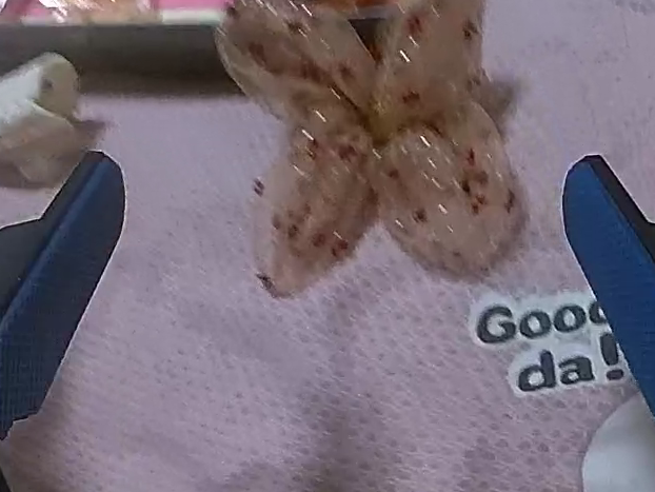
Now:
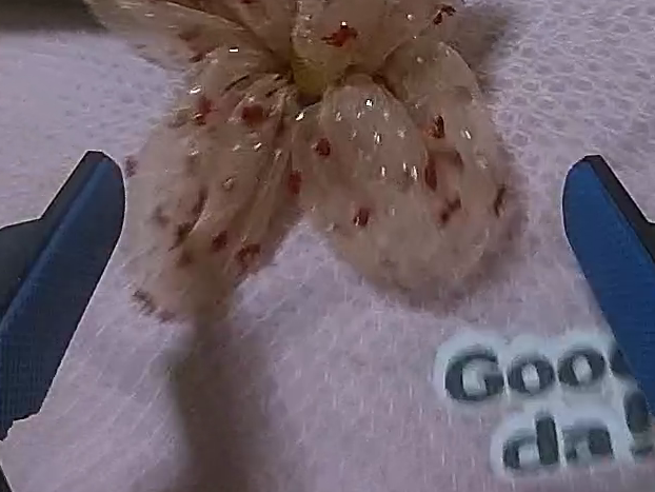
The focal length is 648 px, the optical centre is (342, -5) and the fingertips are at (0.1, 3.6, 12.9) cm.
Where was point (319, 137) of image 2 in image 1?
[390, 165]
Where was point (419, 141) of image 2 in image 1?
[459, 165]
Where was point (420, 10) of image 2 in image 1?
[458, 81]
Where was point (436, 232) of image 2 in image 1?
[468, 226]
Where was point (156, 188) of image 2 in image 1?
[274, 202]
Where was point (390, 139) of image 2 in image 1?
[440, 164]
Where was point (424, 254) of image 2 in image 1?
[460, 242]
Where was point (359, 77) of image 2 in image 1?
[417, 125]
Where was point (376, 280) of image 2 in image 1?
[427, 262]
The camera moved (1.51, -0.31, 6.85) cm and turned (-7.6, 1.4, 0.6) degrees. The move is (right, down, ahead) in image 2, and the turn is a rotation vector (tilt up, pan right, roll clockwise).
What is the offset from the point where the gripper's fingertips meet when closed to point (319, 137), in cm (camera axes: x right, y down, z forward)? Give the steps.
Same point in image 1: (390, 165)
Lens distortion: small
Corrected for the turn = (390, 165) rotated by (7.6, -1.4, -0.6) degrees = (374, 75)
Parallax in y = 75 − 137 = -62 px
Pixels from centre = 75 − (-5) = 80 px
Depth = (focal length × move down − pixels from centre × move ahead) / parallax = (648 × (-0.31) − 80 × 6.85) / (-62) = (-200.88 − 548) / (-62) = -748.88 / (-62) = 12.1 cm
Right of the camera = (x − centre x) × depth / focal length = (319 − 342) × 12.1 / 648 = -0.4 cm
Down from the camera = (y − centre y) × depth / focal length = (137 − (-5)) × 12.1 / 648 = 2.7 cm
From the fingertips = (right, down, depth) − fingertips = (-0.4, 2.7, 12.1) − (0.1, 3.6, 12.9) = (-0.5, -0.9, -0.8) cm
Would the fingertips close on that exact spot? maybe
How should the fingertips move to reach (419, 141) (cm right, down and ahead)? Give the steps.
Same point in image 1: (459, 165)
Lens distortion: too large to triangulate
Depth by eye ≈ 11.8 cm
Right of the camera = (x − centre x) × depth / focal length = (419 − 342) × 11.8 / 648 = 1.4 cm
Down from the camera = (y − centre y) × depth / focal length = (141 − (-5)) × 11.8 / 648 = 2.7 cm
From the fingertips = (right, down, depth) − fingertips = (1.4, 2.7, 11.8) − (0.1, 3.6, 12.9) = (1.3, -0.9, -1.1) cm
Would the fingertips close on that exact spot? maybe
